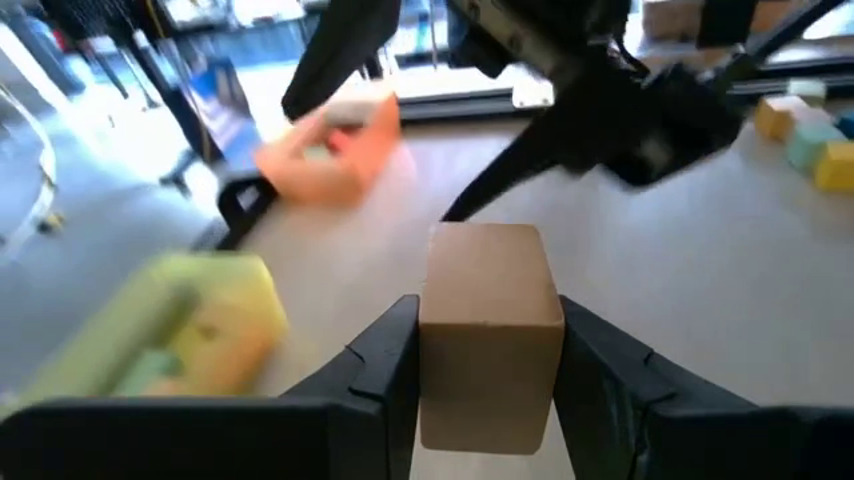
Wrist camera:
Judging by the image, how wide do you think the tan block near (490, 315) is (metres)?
0.029
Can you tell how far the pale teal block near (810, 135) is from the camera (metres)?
0.381
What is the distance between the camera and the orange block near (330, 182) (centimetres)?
48.0
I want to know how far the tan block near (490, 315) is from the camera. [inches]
3.4
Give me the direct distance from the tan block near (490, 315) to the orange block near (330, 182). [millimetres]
421
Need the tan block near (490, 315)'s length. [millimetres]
57
